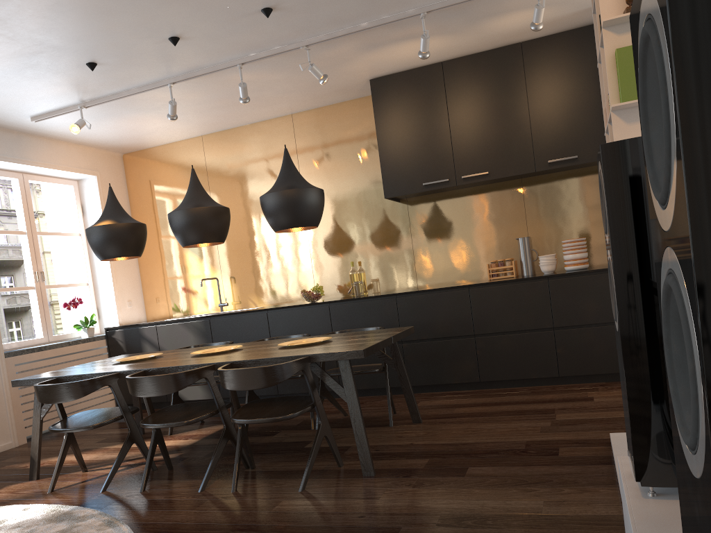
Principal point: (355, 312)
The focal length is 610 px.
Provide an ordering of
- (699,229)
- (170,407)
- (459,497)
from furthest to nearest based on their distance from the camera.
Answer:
1. (170,407)
2. (459,497)
3. (699,229)

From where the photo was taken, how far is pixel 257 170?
639 cm

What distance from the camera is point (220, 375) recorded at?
10.6ft

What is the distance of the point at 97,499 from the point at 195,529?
0.98 meters

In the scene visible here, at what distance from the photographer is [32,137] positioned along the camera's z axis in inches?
228

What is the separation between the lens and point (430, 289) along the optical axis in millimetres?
5200

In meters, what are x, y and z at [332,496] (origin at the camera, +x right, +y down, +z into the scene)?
(-0.12, 0.91, 3.04)

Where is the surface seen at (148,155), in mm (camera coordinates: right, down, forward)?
(-2302, -1750, 6818)

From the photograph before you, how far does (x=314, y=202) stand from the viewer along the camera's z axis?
12.4 ft

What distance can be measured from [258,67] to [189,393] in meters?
3.14

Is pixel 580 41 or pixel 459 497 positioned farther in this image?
pixel 580 41

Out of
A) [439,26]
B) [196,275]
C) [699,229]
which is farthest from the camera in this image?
[196,275]

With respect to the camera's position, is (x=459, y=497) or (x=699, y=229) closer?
(x=699, y=229)

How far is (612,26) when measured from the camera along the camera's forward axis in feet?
7.97

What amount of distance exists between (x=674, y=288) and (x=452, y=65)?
5.01 metres

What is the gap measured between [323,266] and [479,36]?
2575 mm

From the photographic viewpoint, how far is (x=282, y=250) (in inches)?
251

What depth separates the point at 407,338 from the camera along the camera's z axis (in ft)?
17.3

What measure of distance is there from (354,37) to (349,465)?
3.02 metres

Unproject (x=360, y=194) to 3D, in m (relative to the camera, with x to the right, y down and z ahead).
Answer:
(0.05, -1.16, 6.04)

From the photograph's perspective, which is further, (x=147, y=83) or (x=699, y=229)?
(x=147, y=83)

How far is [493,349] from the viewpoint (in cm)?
505

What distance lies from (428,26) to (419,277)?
2.28 m
